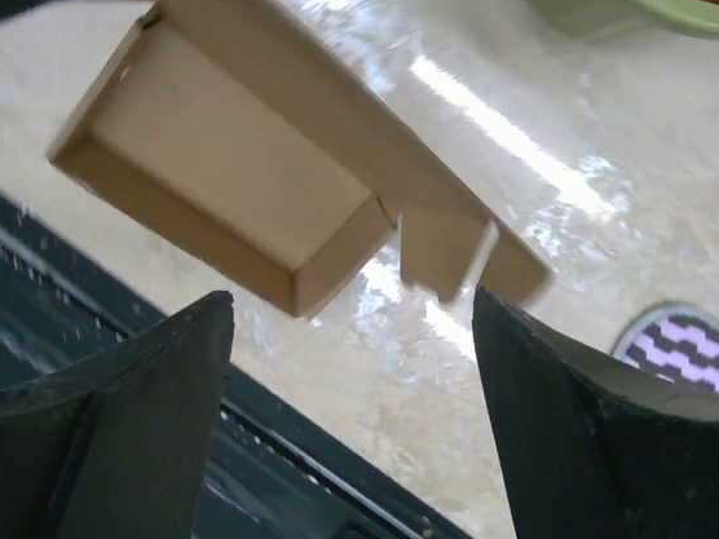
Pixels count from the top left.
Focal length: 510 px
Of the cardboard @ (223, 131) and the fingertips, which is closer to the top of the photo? the cardboard @ (223, 131)
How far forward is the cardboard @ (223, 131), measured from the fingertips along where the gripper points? approx. 196 mm
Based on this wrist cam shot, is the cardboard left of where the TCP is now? yes
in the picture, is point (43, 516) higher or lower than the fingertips lower
